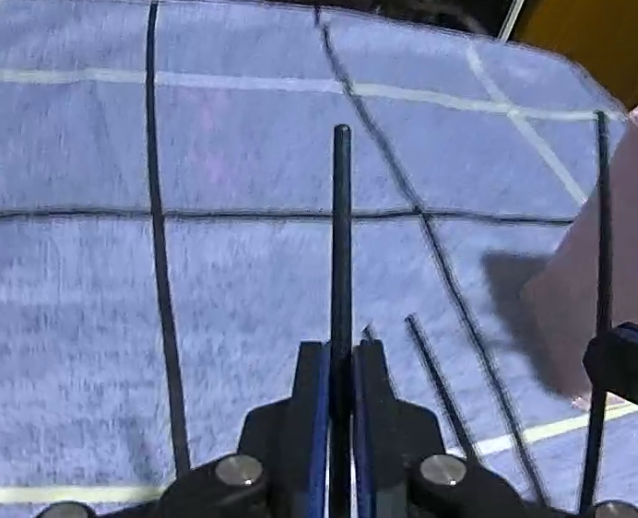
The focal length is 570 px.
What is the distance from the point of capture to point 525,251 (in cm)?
36.9

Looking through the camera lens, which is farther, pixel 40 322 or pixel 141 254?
pixel 141 254

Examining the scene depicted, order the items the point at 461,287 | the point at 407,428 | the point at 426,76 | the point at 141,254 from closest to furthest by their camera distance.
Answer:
1. the point at 407,428
2. the point at 141,254
3. the point at 461,287
4. the point at 426,76

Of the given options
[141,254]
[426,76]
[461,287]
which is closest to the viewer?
[141,254]

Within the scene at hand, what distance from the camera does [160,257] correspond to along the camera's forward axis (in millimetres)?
295

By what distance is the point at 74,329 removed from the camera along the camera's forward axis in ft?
0.831

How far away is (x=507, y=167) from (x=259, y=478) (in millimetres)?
404

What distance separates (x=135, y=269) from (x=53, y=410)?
0.089m

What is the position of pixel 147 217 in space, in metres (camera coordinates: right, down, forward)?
(-0.097, -0.022, 0.311)

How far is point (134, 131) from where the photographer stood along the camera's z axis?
359mm

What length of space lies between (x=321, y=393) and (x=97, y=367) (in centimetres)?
17.5

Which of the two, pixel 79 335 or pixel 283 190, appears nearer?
pixel 79 335

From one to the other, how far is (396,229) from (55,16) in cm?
35.6

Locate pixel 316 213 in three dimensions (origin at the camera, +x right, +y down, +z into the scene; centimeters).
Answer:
(-0.1, -2.8, 34.6)

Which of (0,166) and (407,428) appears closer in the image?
(407,428)

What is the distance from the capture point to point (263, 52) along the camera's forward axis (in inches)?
18.35

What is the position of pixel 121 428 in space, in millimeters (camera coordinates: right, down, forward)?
(-86, 74, 229)

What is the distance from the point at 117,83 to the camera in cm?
39.0

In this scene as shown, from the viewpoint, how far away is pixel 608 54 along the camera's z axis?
1.631 metres

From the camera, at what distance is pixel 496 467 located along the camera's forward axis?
0.255m

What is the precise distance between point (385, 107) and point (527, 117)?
16.0 centimetres

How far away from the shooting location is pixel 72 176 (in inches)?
12.49

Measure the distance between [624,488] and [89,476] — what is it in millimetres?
263
